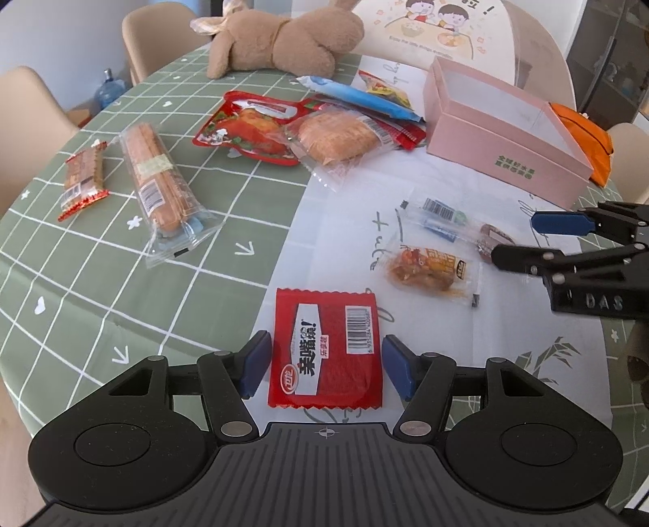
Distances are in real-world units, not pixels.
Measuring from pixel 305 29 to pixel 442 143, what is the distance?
9.71 inches

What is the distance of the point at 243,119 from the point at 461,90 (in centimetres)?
33.4

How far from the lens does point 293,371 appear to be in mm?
154

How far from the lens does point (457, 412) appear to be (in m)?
0.15

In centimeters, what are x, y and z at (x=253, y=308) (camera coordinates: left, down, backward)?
(4.3, 2.4, -17.9)

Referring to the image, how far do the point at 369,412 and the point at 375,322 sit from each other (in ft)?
0.17

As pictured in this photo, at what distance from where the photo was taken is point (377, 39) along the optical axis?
0.43 m

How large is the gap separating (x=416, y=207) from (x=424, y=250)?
0.06 m

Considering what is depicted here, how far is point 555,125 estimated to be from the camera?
30.7 cm

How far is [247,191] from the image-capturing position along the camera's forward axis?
23.3 cm

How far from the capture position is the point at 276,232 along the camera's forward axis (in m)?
0.21

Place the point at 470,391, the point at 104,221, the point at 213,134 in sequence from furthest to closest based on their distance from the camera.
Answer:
the point at 213,134
the point at 104,221
the point at 470,391

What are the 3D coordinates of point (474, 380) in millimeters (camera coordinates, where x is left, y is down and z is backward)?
(-48, 36, -84)

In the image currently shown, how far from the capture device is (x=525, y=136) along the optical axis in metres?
0.23

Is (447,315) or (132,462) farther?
(447,315)

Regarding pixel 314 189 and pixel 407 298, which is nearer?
pixel 407 298

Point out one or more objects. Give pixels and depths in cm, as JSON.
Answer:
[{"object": "small bar", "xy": [82, 178], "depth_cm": 20.1}, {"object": "plush toy", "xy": [283, 41], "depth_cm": 32.8}, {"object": "wrapped bread", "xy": [336, 137], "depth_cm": 22.9}, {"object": "red snack packet", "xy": [326, 352], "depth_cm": 16.0}, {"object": "blue packet", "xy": [357, 97], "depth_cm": 27.8}, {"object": "red chicken packet", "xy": [243, 129], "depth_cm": 25.2}]

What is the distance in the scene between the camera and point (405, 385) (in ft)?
0.33
